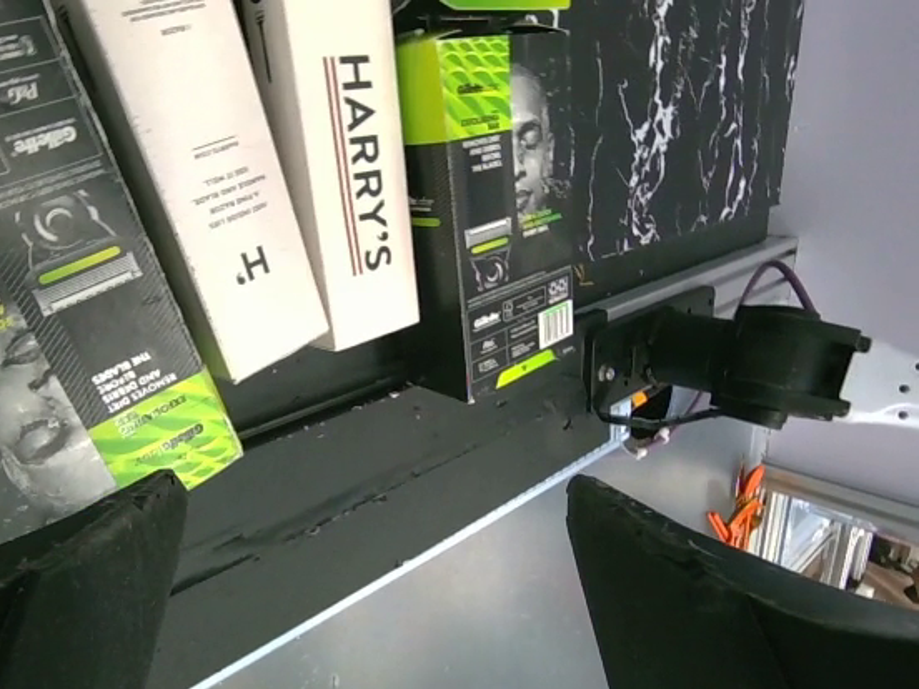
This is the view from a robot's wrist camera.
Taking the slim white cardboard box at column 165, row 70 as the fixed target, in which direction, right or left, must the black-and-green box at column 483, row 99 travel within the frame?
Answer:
left
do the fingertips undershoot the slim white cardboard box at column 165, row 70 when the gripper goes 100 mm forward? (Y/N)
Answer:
Y
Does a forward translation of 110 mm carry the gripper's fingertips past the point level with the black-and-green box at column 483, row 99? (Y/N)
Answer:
N
